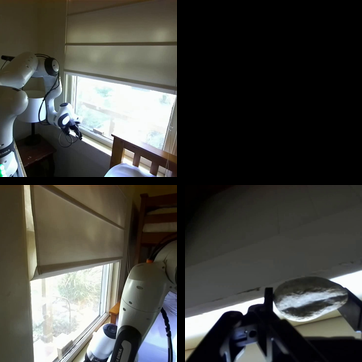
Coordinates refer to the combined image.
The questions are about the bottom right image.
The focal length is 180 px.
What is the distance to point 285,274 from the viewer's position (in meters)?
0.224

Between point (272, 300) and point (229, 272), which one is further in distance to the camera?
point (229, 272)

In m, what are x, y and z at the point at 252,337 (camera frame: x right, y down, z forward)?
(-0.014, 0.042, 0.117)

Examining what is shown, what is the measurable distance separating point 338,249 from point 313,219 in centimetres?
13.0

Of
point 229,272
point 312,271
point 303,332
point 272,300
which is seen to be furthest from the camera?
point 229,272

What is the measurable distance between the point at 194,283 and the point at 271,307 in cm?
22.4

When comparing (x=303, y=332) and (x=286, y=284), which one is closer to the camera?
(x=286, y=284)

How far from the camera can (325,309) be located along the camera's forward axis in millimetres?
149

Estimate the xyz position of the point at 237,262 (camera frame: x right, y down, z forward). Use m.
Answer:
(-0.061, -0.019, 0.306)

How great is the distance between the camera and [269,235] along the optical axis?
0.353m

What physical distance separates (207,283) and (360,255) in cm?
22.4

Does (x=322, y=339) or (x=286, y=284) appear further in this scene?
(x=286, y=284)

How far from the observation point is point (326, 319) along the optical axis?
25.6 centimetres

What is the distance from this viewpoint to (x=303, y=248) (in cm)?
26.4

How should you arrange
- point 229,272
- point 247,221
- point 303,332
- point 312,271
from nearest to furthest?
1. point 312,271
2. point 303,332
3. point 229,272
4. point 247,221

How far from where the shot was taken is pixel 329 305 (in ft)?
0.482

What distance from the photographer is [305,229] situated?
1.021 feet

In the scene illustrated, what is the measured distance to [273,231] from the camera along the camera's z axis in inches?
14.31

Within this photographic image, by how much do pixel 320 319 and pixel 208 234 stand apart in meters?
0.391

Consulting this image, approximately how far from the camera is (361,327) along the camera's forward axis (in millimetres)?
120

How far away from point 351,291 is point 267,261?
0.409 feet

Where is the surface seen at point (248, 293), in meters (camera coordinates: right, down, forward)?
(-0.031, 0.025, 0.221)

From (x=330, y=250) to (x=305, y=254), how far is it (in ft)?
0.110
